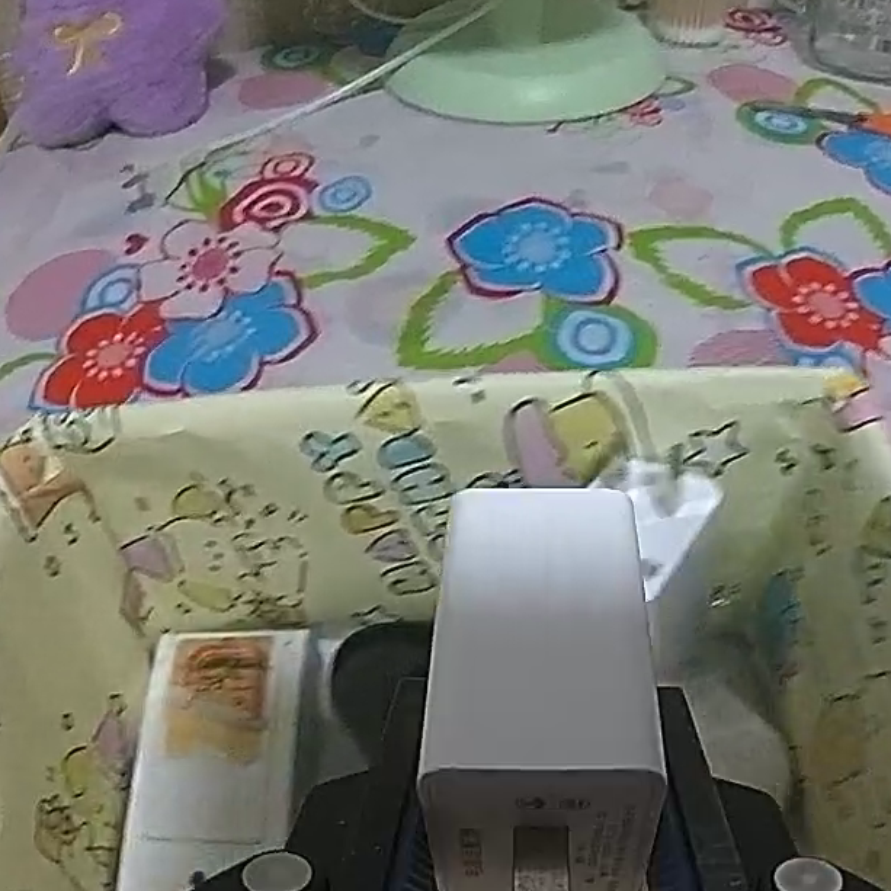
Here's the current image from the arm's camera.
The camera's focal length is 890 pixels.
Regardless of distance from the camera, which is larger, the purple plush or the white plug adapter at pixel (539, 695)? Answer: The purple plush.
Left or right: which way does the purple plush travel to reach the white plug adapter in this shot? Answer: Right.
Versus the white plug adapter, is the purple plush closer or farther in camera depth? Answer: Farther.
